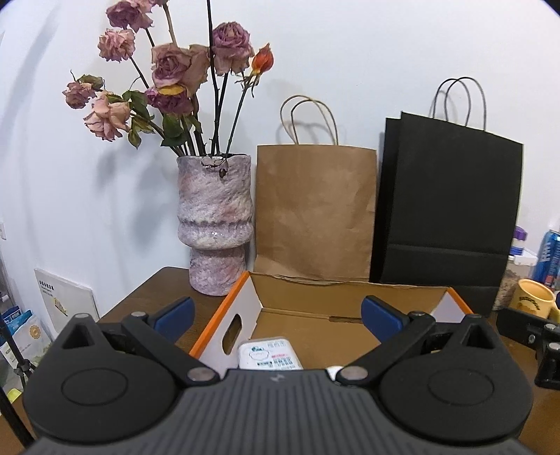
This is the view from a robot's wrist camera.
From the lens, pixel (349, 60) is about 39 centimetres away.
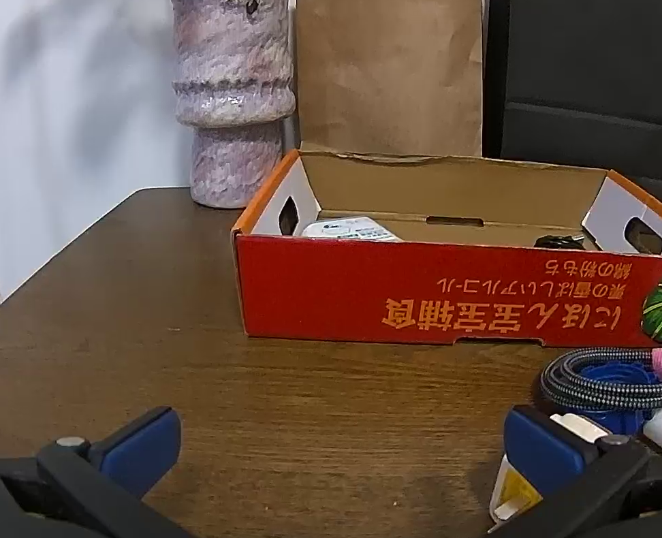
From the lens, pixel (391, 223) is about 50 centimetres away.
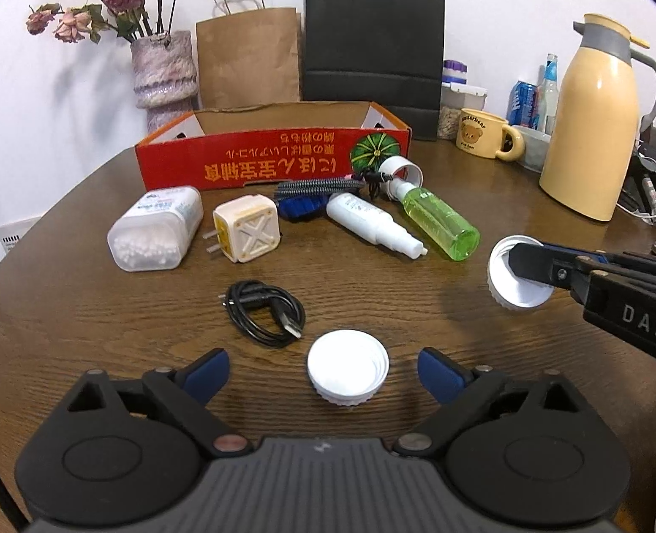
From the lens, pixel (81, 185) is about 42 centimetres away.
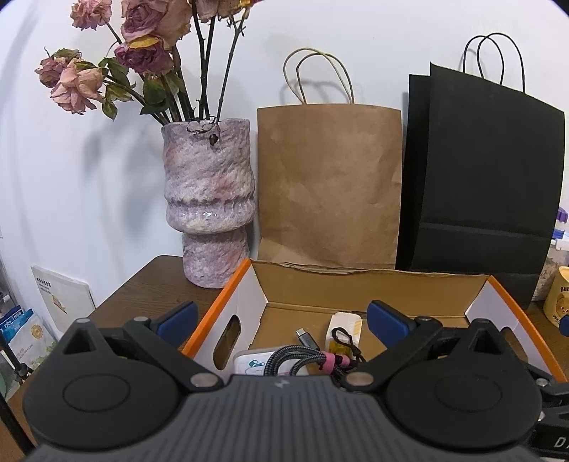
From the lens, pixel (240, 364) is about 20 centimetres away.
